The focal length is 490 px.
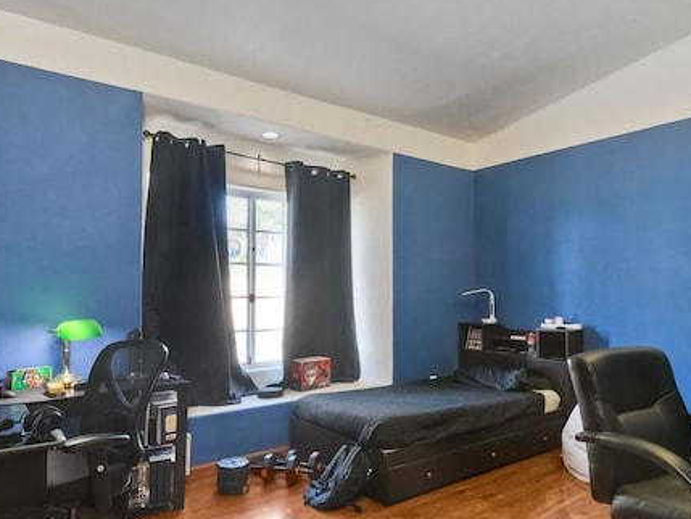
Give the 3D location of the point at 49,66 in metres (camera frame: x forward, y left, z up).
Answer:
(2.77, 1.67, 1.08)

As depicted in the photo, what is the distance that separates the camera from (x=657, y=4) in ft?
10.1

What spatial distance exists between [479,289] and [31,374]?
3.75 m

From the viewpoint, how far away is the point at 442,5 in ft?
9.36

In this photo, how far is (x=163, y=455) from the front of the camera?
2.64 metres

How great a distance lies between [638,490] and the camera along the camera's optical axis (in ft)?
5.61

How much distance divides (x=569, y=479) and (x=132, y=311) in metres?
2.99

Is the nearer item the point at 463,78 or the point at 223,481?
the point at 223,481

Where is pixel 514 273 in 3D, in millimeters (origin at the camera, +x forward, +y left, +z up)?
(4499, -1555, -133)

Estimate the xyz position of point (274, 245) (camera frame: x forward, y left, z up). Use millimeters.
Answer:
(4250, 623, 113)

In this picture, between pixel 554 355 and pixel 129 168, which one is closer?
pixel 129 168

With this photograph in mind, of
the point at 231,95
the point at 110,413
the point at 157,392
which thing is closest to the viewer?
the point at 110,413

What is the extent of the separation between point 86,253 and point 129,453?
1304mm

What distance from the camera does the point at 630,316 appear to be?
3.72 metres

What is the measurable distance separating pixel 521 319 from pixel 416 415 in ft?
6.25

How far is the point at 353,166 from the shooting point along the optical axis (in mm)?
4596

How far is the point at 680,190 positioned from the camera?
11.6 ft

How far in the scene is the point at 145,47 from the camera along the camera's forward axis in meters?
3.03

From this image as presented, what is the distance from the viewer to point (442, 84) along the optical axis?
3753 millimetres

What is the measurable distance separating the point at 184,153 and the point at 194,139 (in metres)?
0.13

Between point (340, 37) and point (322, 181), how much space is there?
1.42 metres

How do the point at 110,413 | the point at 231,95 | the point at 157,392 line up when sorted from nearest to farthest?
the point at 110,413 → the point at 157,392 → the point at 231,95

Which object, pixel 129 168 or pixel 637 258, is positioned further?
pixel 637 258
